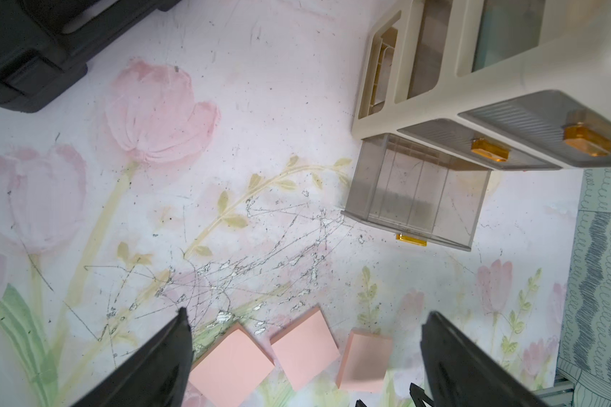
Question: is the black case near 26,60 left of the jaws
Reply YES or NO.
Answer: YES

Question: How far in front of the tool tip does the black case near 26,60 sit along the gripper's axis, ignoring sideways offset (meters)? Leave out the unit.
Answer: 0.149

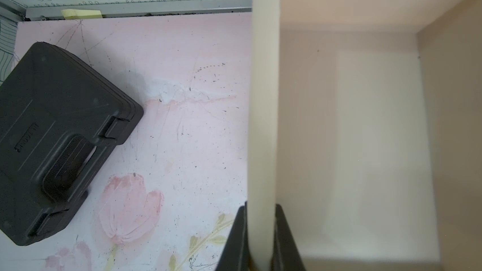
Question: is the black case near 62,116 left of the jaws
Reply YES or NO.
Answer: YES

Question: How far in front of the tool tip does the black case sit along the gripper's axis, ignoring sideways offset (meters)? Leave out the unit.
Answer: 0.185

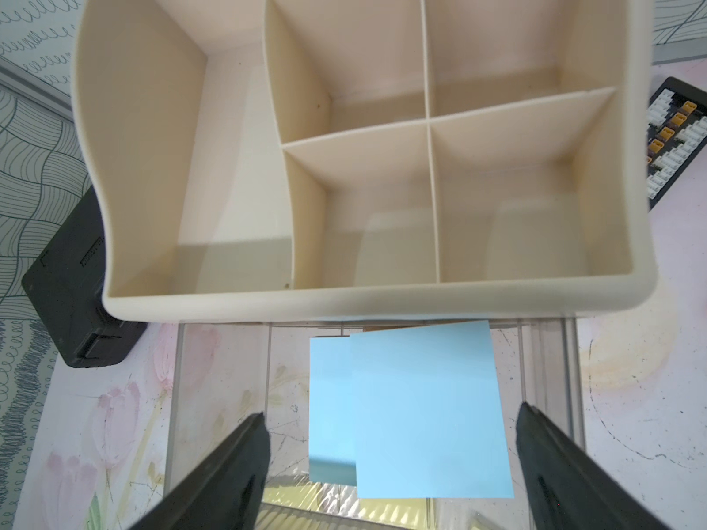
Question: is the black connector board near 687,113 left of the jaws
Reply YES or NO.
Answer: NO

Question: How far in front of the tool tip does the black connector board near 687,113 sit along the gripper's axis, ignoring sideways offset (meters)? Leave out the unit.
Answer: 0.278

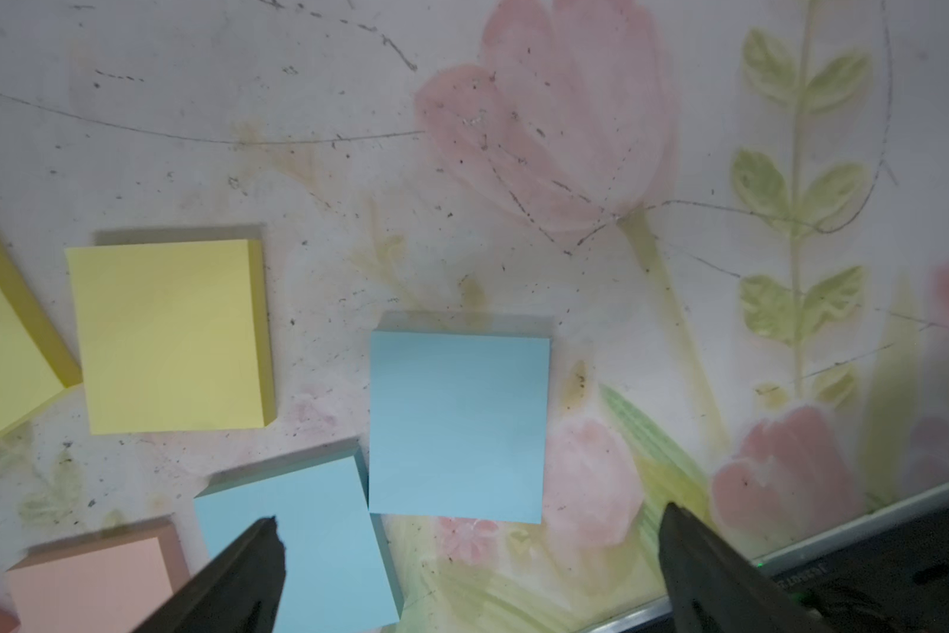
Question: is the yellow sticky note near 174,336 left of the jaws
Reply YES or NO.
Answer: YES

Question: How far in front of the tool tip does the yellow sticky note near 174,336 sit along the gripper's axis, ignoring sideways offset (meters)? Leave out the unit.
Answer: 0.086

